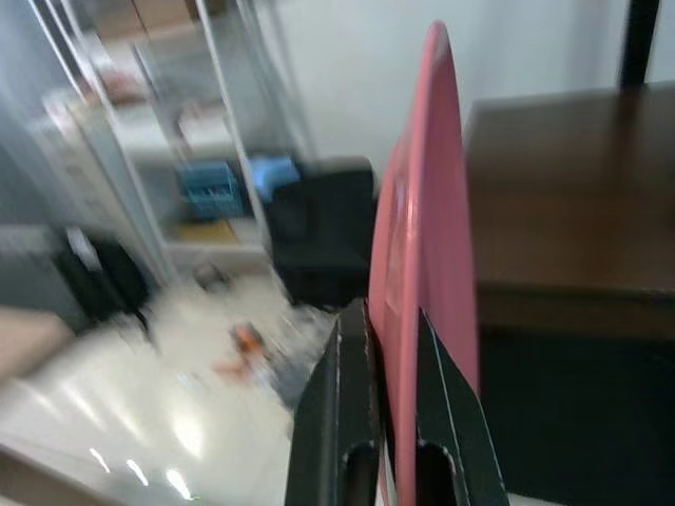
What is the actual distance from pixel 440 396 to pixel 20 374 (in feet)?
1.606

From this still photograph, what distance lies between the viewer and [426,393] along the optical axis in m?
0.071

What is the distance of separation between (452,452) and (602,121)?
3.132 ft

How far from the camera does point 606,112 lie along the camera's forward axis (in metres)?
0.847

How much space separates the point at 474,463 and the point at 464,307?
0.144 m

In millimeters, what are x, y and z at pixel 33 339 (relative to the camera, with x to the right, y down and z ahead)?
(-326, 93, 449)

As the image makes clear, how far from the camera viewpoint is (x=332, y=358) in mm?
83

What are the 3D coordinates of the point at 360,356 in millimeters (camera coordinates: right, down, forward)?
(4, 19, 80)

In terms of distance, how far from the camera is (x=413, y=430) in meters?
0.065

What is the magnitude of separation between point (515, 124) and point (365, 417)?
2.930 ft

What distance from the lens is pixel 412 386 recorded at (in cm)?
6.9

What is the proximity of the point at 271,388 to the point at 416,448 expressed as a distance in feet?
3.979

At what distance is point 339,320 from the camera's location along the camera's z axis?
9.1 centimetres

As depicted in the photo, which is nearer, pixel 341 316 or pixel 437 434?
pixel 437 434

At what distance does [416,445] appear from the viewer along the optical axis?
0.212 feet

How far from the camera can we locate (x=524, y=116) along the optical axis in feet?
2.840

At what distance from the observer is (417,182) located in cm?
7.3

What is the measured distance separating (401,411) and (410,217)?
0.032 meters

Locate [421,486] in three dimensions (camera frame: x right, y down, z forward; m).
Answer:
(0.012, 0.036, 0.065)
